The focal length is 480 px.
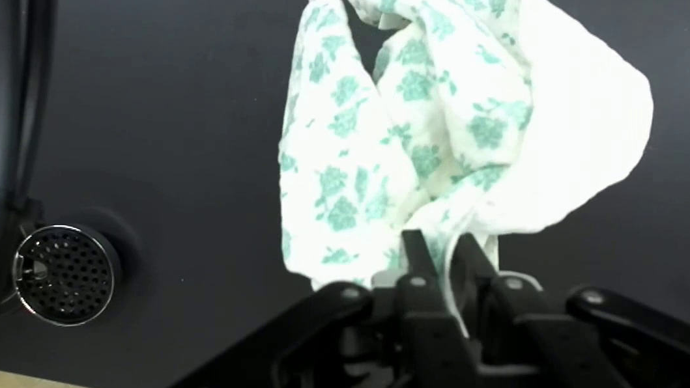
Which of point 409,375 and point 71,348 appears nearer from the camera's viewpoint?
point 409,375

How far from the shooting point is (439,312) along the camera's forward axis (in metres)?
0.108

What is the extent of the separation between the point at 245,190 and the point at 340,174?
272 millimetres

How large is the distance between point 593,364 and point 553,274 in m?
0.388

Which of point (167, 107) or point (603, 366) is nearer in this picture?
point (603, 366)

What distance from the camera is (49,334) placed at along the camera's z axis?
0.458m

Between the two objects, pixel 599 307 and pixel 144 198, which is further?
pixel 144 198

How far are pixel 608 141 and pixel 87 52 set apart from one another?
0.423 metres

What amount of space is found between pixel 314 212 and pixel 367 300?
6.6 centimetres

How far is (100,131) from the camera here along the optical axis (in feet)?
1.416

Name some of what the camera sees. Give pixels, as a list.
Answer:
- green-flowered white cloth (454,125)

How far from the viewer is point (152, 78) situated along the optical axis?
42.4 centimetres

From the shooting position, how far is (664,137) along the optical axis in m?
0.424

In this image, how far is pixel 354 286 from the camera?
0.399 feet

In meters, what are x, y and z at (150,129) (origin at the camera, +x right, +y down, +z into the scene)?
(-0.173, -0.057, 0.430)

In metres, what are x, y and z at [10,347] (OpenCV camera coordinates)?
(-0.320, 0.148, 0.460)

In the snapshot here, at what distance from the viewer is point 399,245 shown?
16.3 cm

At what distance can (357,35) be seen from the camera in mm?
412
